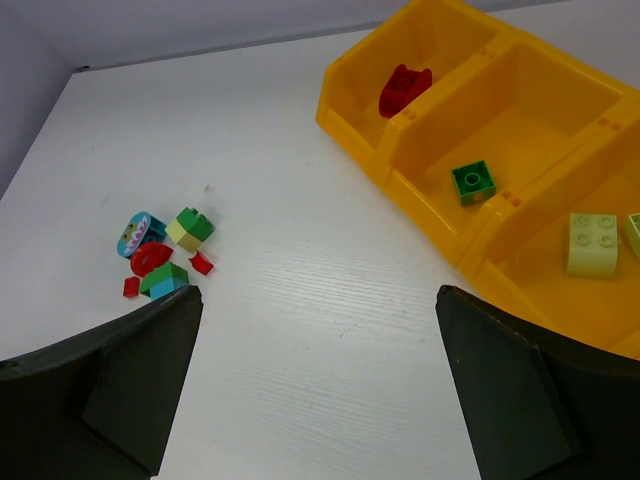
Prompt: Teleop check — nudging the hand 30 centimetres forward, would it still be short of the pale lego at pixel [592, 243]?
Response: No.

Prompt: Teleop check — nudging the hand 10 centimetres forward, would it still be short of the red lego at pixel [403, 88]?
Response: Yes.

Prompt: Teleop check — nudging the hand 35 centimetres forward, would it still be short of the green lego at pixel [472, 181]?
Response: No.

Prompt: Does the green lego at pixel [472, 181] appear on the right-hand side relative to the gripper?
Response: Yes.

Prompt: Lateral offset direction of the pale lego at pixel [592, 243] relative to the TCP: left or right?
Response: Right.

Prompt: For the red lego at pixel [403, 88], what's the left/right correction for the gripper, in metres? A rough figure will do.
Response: Right 0.09 metres.

